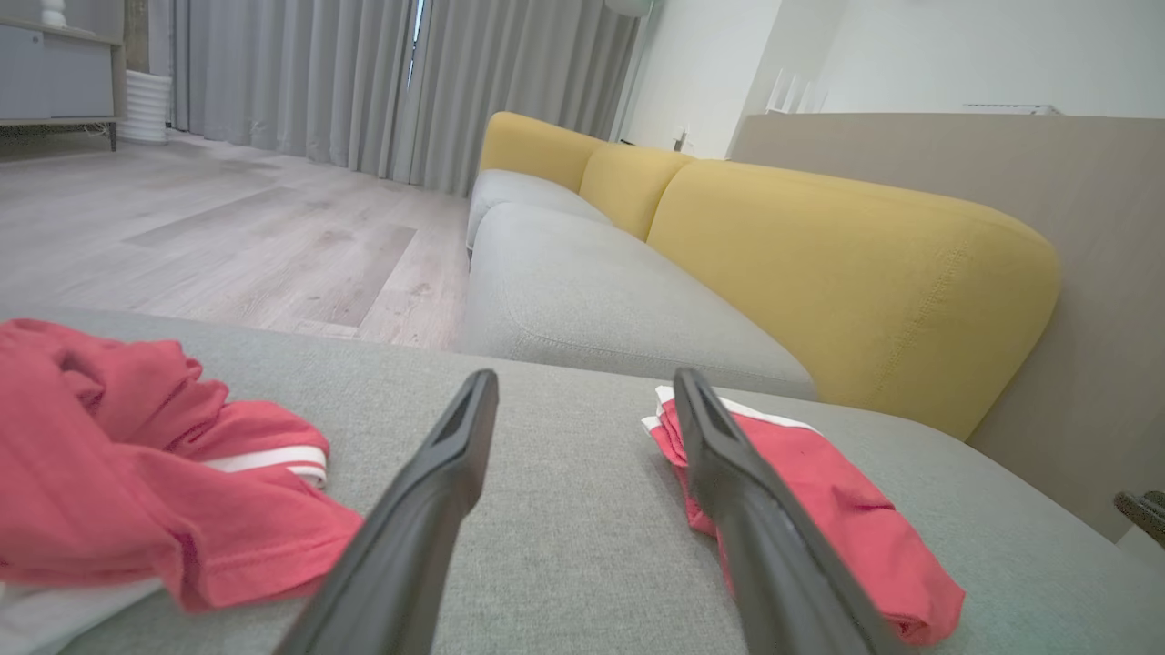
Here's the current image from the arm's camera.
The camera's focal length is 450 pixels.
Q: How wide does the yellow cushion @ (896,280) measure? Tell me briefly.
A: Probably around 40.8 centimetres.
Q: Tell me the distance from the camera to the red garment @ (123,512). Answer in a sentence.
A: The red garment @ (123,512) sits about 12.2 centimetres away.
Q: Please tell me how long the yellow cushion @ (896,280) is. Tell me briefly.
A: 109.6 centimetres, roughly.
